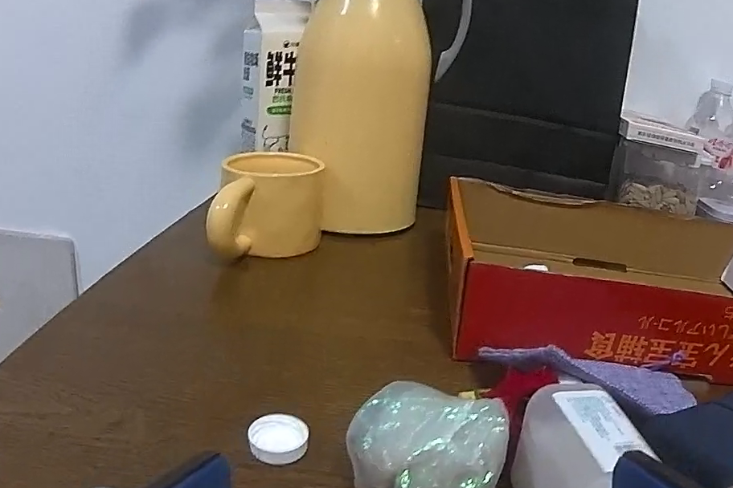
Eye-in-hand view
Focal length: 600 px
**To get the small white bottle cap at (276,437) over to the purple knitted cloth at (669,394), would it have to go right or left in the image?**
right

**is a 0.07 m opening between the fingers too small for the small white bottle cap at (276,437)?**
no

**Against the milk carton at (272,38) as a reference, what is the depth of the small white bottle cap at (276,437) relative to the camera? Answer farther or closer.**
closer

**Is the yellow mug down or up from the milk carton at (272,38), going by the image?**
down

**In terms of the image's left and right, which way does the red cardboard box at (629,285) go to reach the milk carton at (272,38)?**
left

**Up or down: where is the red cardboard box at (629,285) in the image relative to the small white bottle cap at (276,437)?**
up

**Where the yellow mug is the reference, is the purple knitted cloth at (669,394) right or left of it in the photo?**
right

